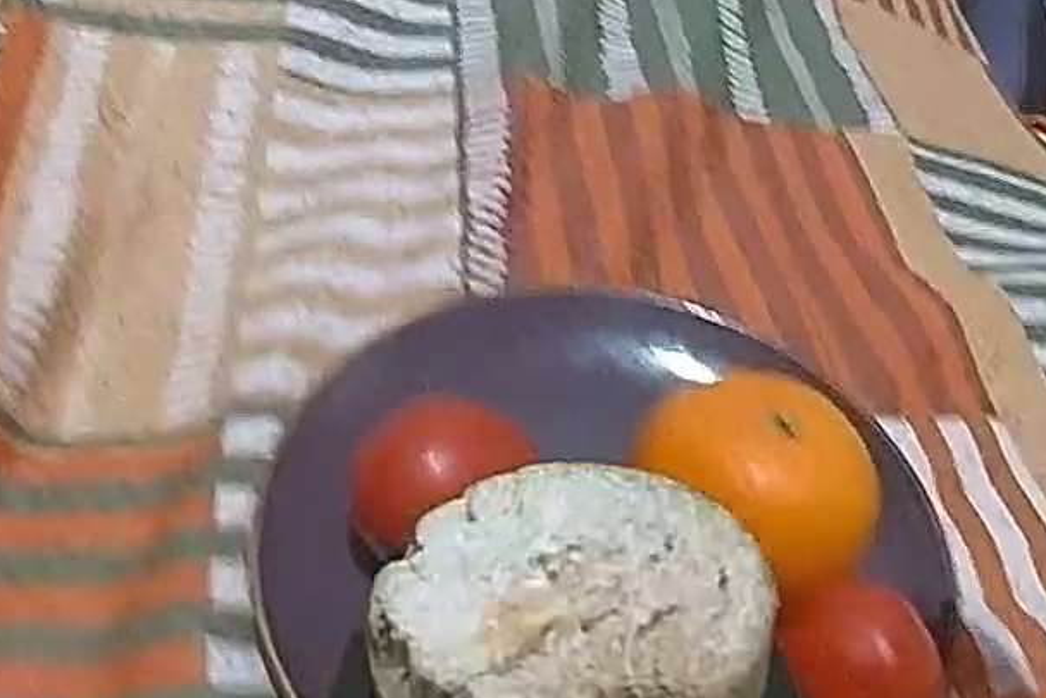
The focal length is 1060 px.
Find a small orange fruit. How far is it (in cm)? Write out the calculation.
Position in the image: (772, 448)
Edges: (685, 388), (864, 550)
Size in the image = √((864 − 685)² + (550 − 388)²) = 241 px
Actual size ≈ 6.3 cm
Distance from the camera = focal length × actual size / size in the image = 1060 × 6.3 / 241 = 27.7 cm
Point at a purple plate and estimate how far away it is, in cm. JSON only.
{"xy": [571, 362], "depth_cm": 32.9}
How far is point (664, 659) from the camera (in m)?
0.085
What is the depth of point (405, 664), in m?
0.087
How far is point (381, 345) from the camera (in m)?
0.313
